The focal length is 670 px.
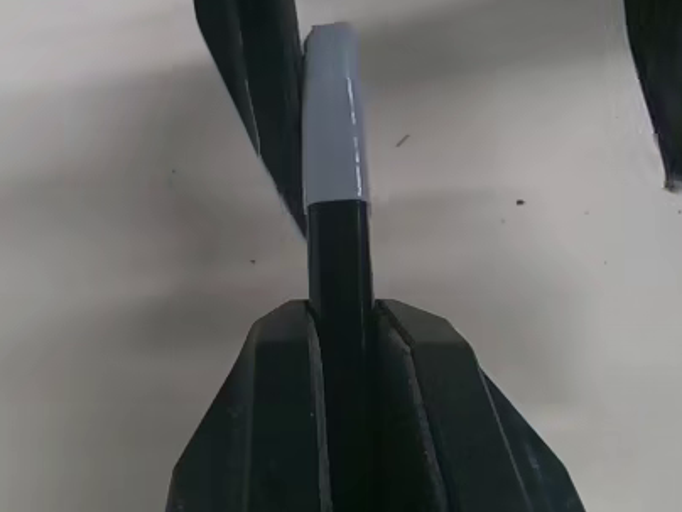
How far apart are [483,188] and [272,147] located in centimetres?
8.2

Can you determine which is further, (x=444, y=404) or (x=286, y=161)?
(x=286, y=161)

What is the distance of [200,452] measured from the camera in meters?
0.066

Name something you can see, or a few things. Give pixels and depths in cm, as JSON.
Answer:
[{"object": "marker", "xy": [340, 303], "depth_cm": 9.3}, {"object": "cap", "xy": [333, 115], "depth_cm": 10.7}]

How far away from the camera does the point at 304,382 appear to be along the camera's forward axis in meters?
0.073

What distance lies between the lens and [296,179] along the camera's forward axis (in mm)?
117

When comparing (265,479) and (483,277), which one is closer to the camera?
(265,479)

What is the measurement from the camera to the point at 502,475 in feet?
0.207

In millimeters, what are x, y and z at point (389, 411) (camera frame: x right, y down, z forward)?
(6, 18, 79)

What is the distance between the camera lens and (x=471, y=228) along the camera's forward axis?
172 mm

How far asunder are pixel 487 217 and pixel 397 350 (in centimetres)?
10.1

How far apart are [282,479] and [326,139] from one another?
59 millimetres

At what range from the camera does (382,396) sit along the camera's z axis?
8.4 centimetres

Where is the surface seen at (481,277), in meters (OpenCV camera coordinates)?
(0.033, 0.005, 0.163)

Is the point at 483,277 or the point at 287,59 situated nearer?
the point at 287,59

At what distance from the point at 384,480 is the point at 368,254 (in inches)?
1.29

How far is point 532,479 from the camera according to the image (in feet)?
0.210

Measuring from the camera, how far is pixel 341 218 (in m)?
0.100
